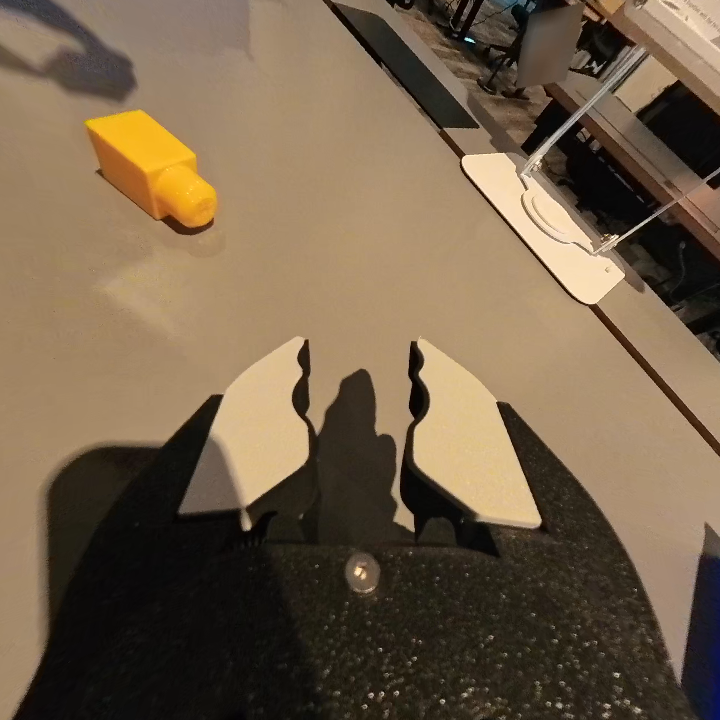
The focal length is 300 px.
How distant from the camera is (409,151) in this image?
324 mm

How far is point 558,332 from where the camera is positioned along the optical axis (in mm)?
283

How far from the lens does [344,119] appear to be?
11.94 inches

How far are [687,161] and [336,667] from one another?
3.210 meters

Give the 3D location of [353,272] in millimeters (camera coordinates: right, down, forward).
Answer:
(-5, -63, 217)

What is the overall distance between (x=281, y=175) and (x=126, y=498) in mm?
241

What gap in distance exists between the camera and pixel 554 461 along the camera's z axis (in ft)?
0.236

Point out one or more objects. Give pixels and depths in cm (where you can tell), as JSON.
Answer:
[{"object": "clear acrylic panel", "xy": [623, 163]}, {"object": "white base plate", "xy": [545, 222], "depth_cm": 35.5}]

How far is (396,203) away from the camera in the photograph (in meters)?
0.274

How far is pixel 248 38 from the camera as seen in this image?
0.298 meters

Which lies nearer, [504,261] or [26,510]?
[26,510]

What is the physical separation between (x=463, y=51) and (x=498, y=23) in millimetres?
1672

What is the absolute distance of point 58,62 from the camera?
0.198 m

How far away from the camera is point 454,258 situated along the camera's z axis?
0.889 feet

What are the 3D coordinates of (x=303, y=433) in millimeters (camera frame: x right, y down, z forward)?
(-14, 19, 78)

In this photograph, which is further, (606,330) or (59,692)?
(606,330)

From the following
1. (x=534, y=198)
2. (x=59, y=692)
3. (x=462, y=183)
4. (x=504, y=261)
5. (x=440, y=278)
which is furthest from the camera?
(x=534, y=198)

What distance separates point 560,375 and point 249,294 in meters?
0.252
